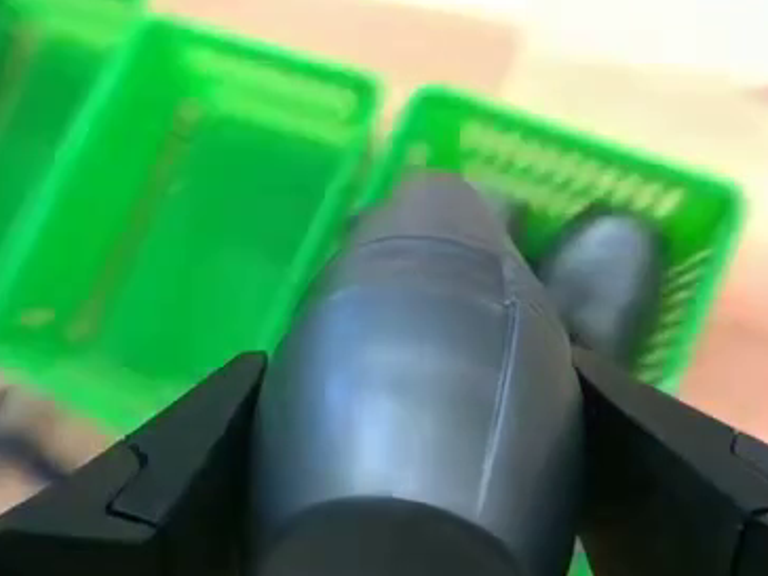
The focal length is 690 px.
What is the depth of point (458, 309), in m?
0.082
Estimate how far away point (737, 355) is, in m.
0.243
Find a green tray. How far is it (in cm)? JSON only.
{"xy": [197, 199], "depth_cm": 31.1}
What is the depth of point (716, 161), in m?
0.260
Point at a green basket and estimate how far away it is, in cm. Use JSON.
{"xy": [28, 20], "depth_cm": 34.7}
